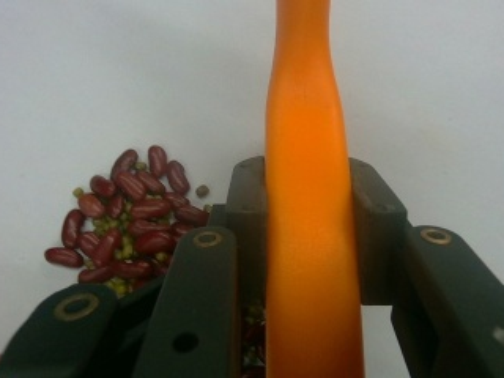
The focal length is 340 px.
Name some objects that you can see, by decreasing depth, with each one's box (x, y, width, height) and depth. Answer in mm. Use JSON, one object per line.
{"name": "red kidney bean", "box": [148, 145, 19, 33], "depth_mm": 151}
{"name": "red kidney bean", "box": [167, 161, 24, 34], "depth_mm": 149}
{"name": "red kidney bean", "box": [110, 150, 29, 30], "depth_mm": 149}
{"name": "red kidney bean", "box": [135, 172, 32, 23], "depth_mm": 146}
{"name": "red kidney bean", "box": [162, 192, 29, 16], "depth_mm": 146}
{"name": "red kidney bean", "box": [175, 205, 34, 22], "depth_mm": 145}
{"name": "red kidney bean", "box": [90, 175, 27, 23], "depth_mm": 144}
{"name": "red kidney bean", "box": [115, 172, 31, 28], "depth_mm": 144}
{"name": "red kidney bean", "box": [77, 194, 29, 23], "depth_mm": 141}
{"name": "red kidney bean", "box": [106, 194, 18, 25], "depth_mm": 141}
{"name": "red kidney bean", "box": [129, 198, 43, 21], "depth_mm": 140}
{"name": "red kidney bean", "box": [61, 209, 24, 40], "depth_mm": 140}
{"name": "red kidney bean", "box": [77, 232, 22, 26], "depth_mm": 138}
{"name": "red kidney bean", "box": [128, 219, 42, 19], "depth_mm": 138}
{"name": "red kidney bean", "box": [134, 230, 41, 24], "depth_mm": 136}
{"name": "red kidney bean", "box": [44, 247, 39, 21], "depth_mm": 135}
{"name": "red kidney bean", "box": [93, 228, 28, 40], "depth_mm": 135}
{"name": "red kidney bean", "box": [112, 260, 41, 19], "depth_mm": 133}
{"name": "red kidney bean", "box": [77, 266, 36, 18], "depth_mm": 133}

